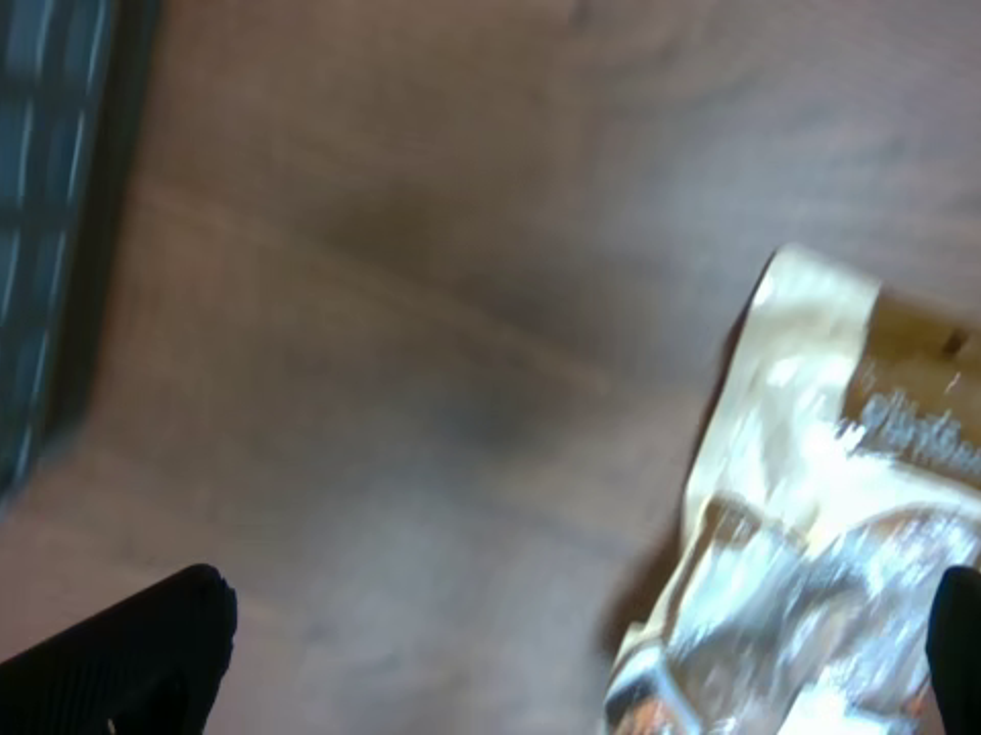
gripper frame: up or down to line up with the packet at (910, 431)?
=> down
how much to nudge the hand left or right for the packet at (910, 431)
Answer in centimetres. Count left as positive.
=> -13.0
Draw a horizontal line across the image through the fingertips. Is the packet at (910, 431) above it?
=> yes
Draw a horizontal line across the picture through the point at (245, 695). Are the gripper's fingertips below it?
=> no
